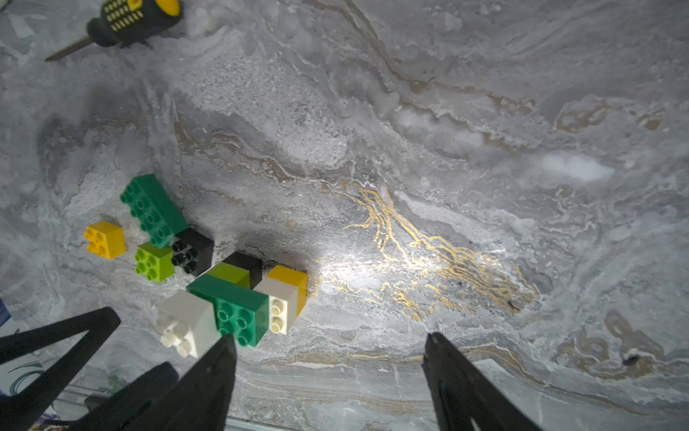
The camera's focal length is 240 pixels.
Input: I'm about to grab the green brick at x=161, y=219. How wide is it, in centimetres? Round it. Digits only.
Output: 4
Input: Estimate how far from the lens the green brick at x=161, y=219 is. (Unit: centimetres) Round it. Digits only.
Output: 24
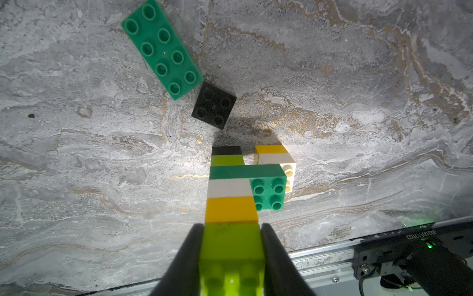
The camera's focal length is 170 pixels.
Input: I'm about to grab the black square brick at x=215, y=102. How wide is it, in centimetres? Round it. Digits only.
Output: 3
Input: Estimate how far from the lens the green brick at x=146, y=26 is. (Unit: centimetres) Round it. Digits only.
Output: 12
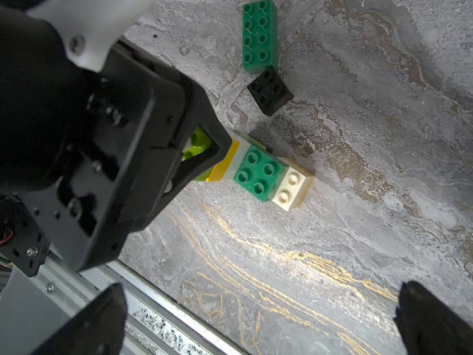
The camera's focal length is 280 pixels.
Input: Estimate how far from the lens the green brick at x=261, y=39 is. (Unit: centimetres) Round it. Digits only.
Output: 28
